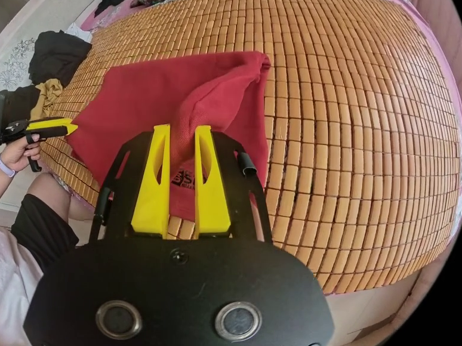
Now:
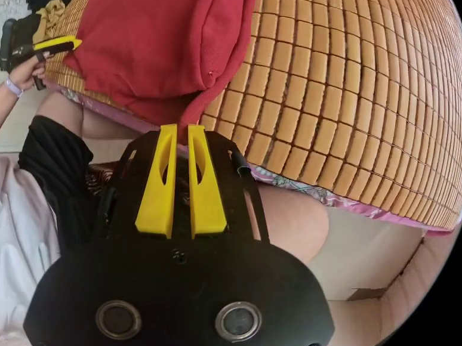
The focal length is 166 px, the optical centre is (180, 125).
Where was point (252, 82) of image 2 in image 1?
hidden
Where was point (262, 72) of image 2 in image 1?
hidden
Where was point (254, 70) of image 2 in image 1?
hidden
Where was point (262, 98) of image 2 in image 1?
hidden
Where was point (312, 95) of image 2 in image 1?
hidden
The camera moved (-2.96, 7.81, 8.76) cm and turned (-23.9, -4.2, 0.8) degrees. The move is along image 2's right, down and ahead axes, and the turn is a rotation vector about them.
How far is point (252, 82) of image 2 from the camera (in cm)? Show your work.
Match in image 1: hidden, so can't triangulate
Estimated depth ≈ 18.3 cm
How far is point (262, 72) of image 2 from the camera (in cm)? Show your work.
Match in image 1: hidden, so can't triangulate
Estimated depth ≈ 17.7 cm
